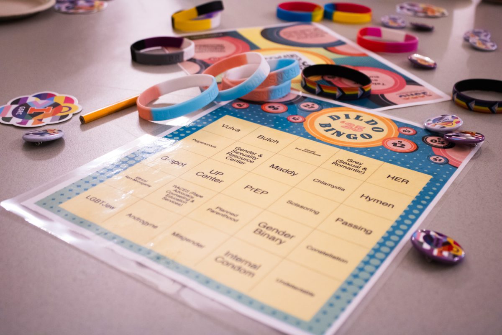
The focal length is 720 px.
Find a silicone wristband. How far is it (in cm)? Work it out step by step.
Location: (181, 105)
Edges: (138, 109), (217, 85)
Size in pixels = √((217 − 138)² + (109 − 85)²) = 83 px
True size ≈ 7.4 cm
Depth = focal length × true size ÷ size in pixels = 720 × 7.4 ÷ 83 = 64.2 cm
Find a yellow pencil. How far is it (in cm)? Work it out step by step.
Location: (108, 110)
Edges: (80, 120), (138, 96)
Size in pixels = √((138 − 80)² + (120 − 96)²) = 63 px
True size ≈ 5.7 cm
Depth = focal length × true size ÷ size in pixels = 720 × 5.7 ÷ 63 = 65.1 cm
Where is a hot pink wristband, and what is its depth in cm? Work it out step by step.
Location: (387, 35)
Edges: (357, 37), (417, 44)
Size in pixels = √((417 − 357)² + (44 − 37)²) = 60 px
True size ≈ 6.7 cm
Depth = focal length × true size ÷ size in pixels = 720 × 6.7 ÷ 60 = 80.4 cm
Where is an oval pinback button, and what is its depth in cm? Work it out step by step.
Location: (437, 246)
Edges: (411, 235), (463, 257)
Size in pixels = √((463 − 411)² + (257 − 235)²) = 56 px
True size ≈ 3.9 cm
Depth = focal length × true size ÷ size in pixels = 720 × 3.9 ÷ 56 = 50.1 cm
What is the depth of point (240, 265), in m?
0.488
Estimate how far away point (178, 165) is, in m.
0.575
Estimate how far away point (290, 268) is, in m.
0.486
